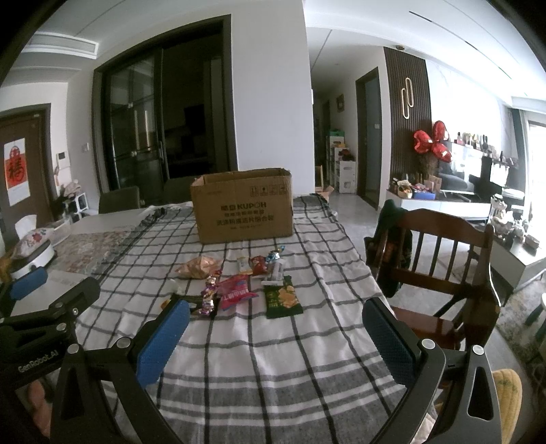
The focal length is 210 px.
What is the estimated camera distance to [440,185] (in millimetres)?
1966

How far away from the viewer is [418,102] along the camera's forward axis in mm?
1786

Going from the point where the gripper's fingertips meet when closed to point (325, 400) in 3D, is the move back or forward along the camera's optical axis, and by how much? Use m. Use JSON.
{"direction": "forward", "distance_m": 0.034}

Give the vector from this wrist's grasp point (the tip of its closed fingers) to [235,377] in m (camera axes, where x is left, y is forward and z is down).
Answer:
(0.047, 0.065, 0.123)

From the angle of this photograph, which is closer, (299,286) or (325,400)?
(325,400)

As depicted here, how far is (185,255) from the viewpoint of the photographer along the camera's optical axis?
454 mm

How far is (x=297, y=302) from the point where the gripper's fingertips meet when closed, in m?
0.181

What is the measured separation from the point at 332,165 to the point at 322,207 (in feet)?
11.137

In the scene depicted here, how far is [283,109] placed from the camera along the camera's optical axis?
1.364 meters

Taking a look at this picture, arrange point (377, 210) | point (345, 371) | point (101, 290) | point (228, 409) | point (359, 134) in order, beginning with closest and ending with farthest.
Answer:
point (228, 409)
point (345, 371)
point (101, 290)
point (377, 210)
point (359, 134)

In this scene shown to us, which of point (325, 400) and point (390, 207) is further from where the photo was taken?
point (390, 207)

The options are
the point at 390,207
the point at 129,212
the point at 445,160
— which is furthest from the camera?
the point at 445,160

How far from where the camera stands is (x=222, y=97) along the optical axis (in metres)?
1.401

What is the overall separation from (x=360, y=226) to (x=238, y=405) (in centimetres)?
234.9

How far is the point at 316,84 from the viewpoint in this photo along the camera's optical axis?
11.545ft

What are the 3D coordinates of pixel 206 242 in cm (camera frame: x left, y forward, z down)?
(17.1, 49.5, 1.7)

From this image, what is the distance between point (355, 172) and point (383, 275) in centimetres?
331.9

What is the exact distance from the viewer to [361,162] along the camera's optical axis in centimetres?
325.7

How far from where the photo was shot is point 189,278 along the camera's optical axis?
375 millimetres

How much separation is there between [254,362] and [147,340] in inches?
7.25

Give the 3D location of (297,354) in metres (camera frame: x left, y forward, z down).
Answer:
(-0.025, 0.224, 0.142)

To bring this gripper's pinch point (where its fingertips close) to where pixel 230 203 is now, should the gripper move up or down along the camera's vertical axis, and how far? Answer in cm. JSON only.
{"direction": "up", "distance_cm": 10.8}

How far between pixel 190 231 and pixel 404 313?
0.685m

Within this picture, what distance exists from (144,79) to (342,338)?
229.3 centimetres

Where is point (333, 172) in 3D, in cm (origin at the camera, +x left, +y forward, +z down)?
(-106.6, 371.1, -117.5)

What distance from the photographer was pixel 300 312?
288mm

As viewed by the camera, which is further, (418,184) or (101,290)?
(418,184)
